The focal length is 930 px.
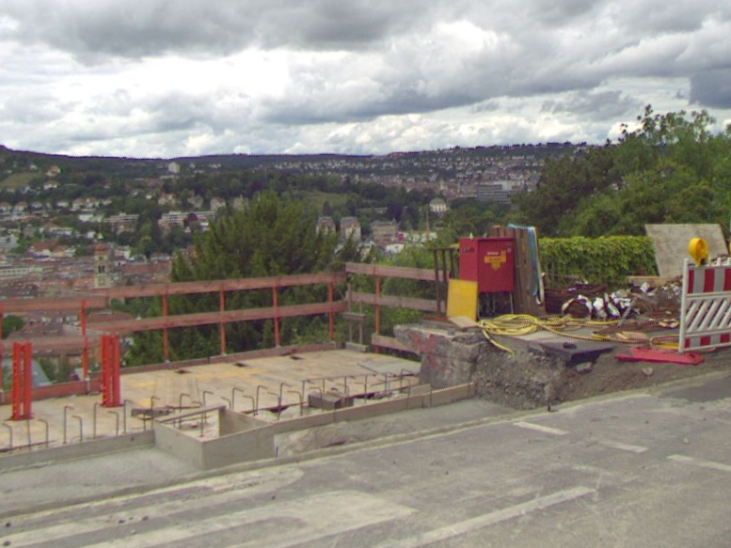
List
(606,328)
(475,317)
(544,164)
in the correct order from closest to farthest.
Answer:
(606,328) → (475,317) → (544,164)

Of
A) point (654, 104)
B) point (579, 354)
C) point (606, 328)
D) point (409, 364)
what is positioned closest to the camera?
point (579, 354)

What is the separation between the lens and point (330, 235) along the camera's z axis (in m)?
21.4

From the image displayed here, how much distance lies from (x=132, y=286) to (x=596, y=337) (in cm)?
626

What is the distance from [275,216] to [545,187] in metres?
43.9

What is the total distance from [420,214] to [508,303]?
372 centimetres

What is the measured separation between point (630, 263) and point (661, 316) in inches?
95.7

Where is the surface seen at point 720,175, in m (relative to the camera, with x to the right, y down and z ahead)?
(8.31, -2.23, 21.58)

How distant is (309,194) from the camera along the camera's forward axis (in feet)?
69.0

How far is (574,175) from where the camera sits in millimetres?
63923

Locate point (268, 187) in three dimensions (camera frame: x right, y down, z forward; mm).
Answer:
(-2230, -1926, 21543)

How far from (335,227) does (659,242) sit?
27.1ft

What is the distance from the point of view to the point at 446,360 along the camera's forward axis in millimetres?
11462

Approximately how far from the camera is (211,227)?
21.2m

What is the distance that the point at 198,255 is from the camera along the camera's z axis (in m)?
21.3

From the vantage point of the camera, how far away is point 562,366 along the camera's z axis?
406 inches

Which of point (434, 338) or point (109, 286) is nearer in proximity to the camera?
point (434, 338)

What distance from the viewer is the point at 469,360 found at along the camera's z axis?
11.1 metres

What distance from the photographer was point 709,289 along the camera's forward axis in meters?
10.1

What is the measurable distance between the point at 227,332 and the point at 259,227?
252 cm

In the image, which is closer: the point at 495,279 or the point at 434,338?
the point at 434,338

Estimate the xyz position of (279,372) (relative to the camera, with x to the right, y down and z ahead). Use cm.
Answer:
(-113, 125, 1260)

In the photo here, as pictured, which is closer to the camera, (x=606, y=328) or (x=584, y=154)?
(x=606, y=328)
